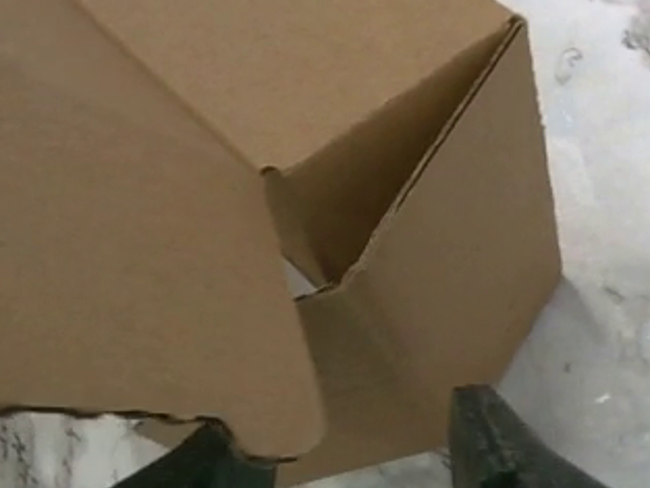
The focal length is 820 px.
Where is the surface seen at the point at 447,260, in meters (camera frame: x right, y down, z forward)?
(0.023, 0.003, 0.149)

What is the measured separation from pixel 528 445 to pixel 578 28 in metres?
0.17

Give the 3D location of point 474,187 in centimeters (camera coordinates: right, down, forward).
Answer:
(2.7, -1.0, 14.7)

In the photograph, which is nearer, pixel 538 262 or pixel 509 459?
pixel 509 459

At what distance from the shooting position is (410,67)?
135mm

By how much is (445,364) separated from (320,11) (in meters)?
0.07

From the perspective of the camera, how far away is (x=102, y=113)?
102 mm

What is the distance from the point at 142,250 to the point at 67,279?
0.046ft

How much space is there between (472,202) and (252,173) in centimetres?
4.4

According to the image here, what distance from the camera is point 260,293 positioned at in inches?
3.96

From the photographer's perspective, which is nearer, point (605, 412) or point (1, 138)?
point (1, 138)

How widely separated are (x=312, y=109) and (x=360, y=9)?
23mm

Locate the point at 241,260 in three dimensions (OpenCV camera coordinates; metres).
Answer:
(-0.010, 0.002, 0.103)

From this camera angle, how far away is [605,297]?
0.665ft

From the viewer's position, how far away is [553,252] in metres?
0.20

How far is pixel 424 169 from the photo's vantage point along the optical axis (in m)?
0.13

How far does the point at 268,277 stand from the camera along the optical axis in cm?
10.5

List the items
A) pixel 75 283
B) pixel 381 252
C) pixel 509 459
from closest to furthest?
pixel 75 283
pixel 509 459
pixel 381 252

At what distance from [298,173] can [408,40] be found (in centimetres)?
3.0

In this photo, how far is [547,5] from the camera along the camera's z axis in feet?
0.81

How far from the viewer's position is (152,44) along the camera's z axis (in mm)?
151

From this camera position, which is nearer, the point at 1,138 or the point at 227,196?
the point at 1,138

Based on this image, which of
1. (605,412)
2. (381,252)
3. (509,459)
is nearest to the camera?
(509,459)
